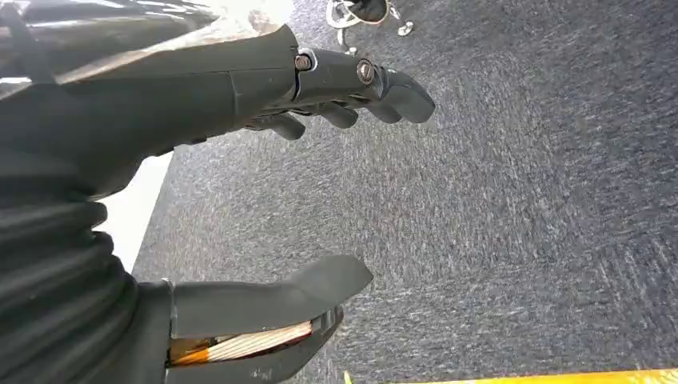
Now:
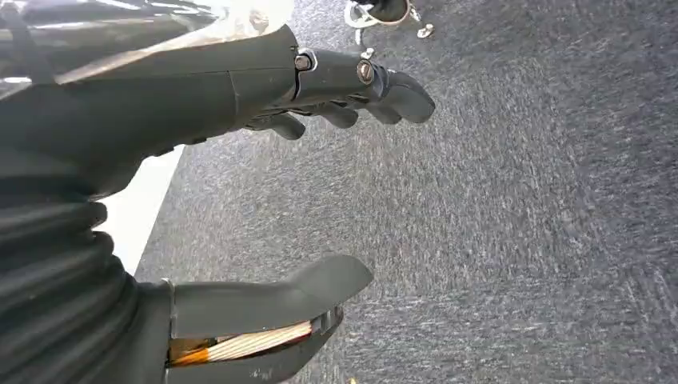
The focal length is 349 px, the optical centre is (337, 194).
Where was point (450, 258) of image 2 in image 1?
[435, 250]
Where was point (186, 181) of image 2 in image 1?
[177, 186]
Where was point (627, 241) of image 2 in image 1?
[599, 224]
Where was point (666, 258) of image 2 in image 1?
[635, 239]
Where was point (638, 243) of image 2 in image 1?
[610, 226]
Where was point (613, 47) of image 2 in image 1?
[583, 39]
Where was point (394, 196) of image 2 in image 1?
[380, 191]
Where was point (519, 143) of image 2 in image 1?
[497, 135]
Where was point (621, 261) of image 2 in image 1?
[595, 244]
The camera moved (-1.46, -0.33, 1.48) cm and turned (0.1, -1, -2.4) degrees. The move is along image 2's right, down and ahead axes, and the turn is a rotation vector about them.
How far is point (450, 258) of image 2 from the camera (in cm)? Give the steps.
Same point in image 1: (435, 250)
Lens distortion: small
With the camera's turn undone = (435, 250) rotated by (-0.1, 1, 2.4) degrees = (439, 255)
Shift in x = 439 - 450 = -11 px
Pixels from centre = 439 - 337 = 102 px
Depth = (focal length · move right - pixels from centre · move ahead) / shift = (349 · (-1.46) - 102 · 1.48) / (-11) = (-509.54 - 150.96) / (-11) = -660.5 / (-11) = 60.0 cm
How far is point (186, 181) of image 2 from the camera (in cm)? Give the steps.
Same point in image 1: (177, 186)
Lens distortion: small
With the camera's turn undone = (177, 186) rotated by (-0.1, 1, 2.4) degrees = (185, 180)
Shift in x = 185 - 186 = -1 px, too small to triangulate
Depth ≈ 138.7 cm
